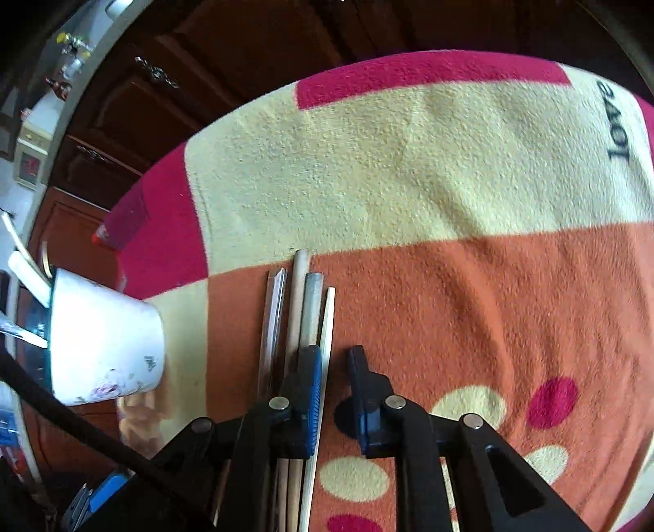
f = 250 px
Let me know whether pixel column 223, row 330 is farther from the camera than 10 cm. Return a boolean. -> true
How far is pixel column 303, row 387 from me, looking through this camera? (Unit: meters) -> 0.09 m
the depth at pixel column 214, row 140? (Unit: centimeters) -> 13 cm
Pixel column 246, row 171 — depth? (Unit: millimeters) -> 135 mm
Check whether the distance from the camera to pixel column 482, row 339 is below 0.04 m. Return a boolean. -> false
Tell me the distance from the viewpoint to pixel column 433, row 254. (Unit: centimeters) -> 12 cm
